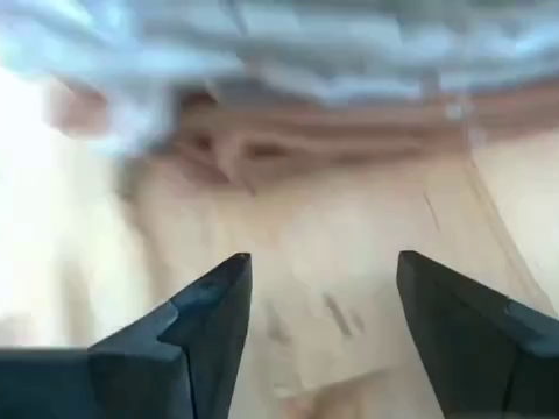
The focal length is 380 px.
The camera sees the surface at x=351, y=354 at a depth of 123 millimetres.
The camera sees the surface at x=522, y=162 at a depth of 129 millimetres.
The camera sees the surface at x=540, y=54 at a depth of 134 millimetres.
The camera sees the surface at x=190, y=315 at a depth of 68 millimetres.
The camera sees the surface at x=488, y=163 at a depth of 131 millimetres.
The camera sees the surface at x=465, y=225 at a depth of 129 millimetres.
